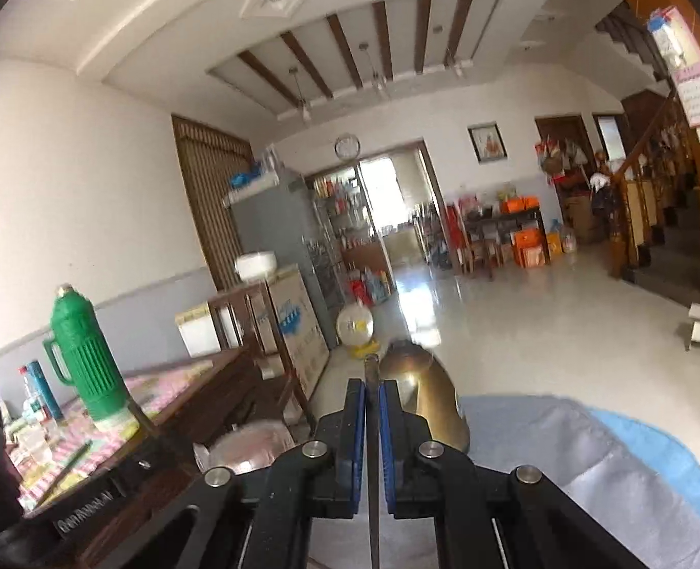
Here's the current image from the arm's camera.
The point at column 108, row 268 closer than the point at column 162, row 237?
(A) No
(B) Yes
B
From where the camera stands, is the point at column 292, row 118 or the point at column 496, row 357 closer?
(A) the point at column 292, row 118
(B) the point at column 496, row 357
B
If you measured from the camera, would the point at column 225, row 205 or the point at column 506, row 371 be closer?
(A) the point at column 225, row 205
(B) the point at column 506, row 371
B
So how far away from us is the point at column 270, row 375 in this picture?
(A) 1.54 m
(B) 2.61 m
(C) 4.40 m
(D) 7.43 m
A
